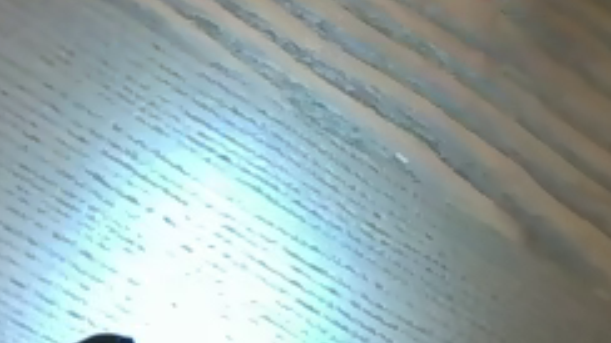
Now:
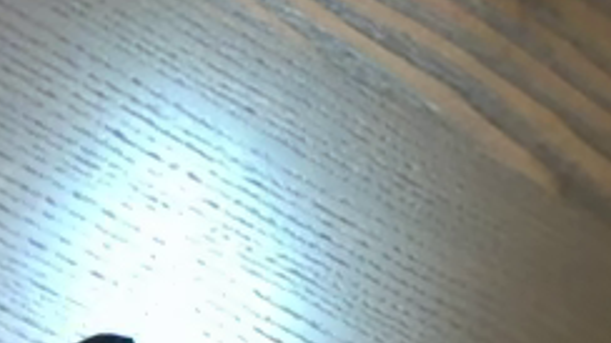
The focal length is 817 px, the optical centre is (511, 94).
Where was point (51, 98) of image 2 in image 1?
[36, 143]
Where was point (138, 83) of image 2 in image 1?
[119, 130]
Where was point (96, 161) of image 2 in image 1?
[76, 203]
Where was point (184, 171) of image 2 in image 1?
[160, 215]
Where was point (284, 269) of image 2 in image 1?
[255, 314]
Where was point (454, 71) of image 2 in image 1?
[423, 123]
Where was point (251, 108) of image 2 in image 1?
[226, 156]
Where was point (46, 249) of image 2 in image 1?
[26, 288]
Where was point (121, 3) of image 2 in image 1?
[104, 53]
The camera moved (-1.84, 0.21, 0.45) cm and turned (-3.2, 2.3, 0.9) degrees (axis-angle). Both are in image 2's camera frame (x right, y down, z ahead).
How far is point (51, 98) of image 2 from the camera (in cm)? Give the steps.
Match in image 1: (36, 143)
Lens distortion: small
Without the rotation = (36, 143) rotated by (3.2, -2.3, -0.9) degrees = (-7, 106)
Shift in x = -7 − 51 = -58 px
Pixels from centre = -7 − 511 = -518 px
Depth = (focal length × move right − pixels from centre × move ahead) ÷ shift = (817 × (-1.84) − (-518) × 0.45) ÷ (-58) = (-1503.28 − (-233.1)) ÷ (-58) = -1270.18 ÷ (-58) = 21.9 cm
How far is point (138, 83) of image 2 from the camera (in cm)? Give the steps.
Match in image 1: (119, 130)
Lens distortion: small
Without the rotation = (119, 130) rotated by (3.2, -2.3, -0.9) degrees = (79, 91)
Shift in x = 79 − 138 = -59 px
Pixels from centre = 79 − 511 = -432 px
Depth = (focal length × move right − pixels from centre × move ahead) ÷ shift = (817 × (-1.84) − (-432) × 0.45) ÷ (-59) = (-1503.28 − (-194.4)) ÷ (-59) = -1308.88 ÷ (-59) = 22.2 cm
